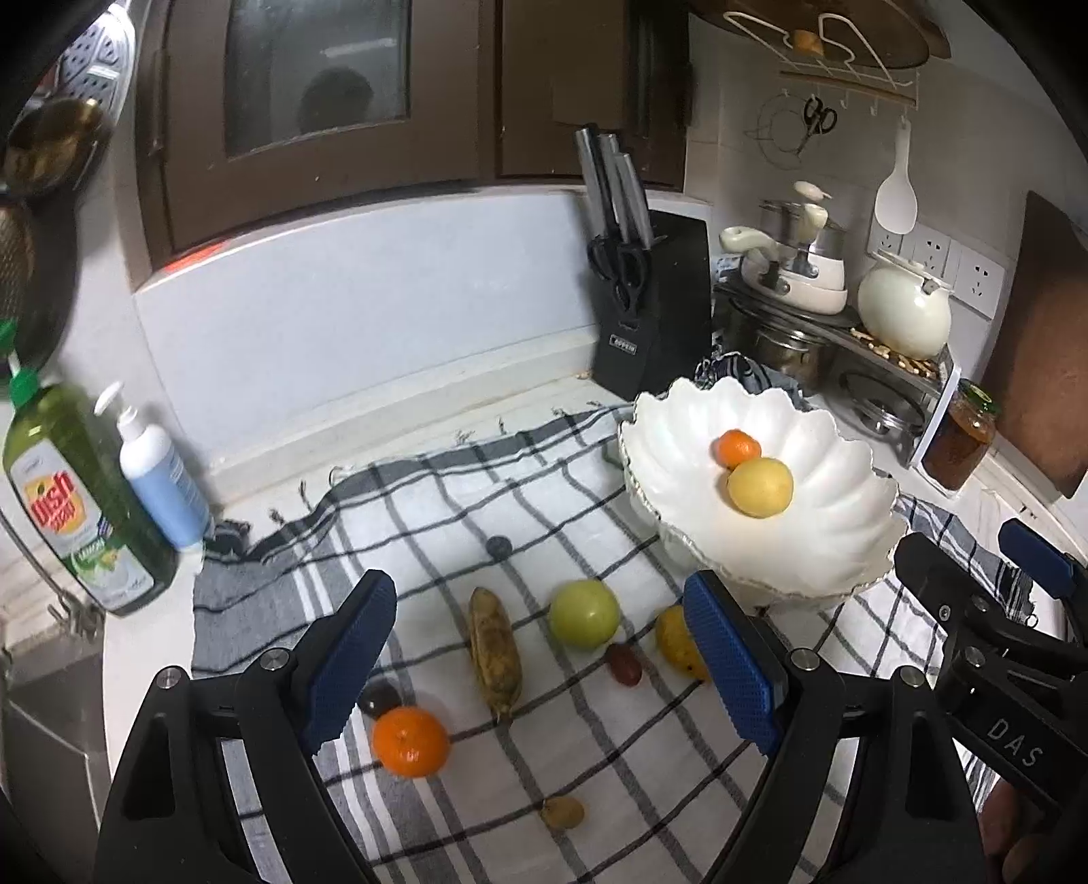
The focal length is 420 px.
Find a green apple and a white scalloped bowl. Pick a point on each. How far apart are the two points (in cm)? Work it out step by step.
Green apple: pixel (583, 614), depth ≈ 25.5 cm
White scalloped bowl: pixel (681, 470), depth ≈ 40.4 cm
Offset in the image plane ≈ 14.5 cm
Depth offset = 40.4 - 25.5 = 14.9 cm
Total distance = √(offset in the image plane² + depth offset²) = √(14.5² + 14.9²) = 20.8 cm
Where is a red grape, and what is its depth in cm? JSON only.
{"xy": [624, 664], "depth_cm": 24.8}
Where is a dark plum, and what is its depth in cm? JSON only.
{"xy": [378, 698], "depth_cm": 21.8}
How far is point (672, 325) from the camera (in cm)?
46.2
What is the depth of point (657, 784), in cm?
19.2
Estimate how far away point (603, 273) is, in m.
0.449
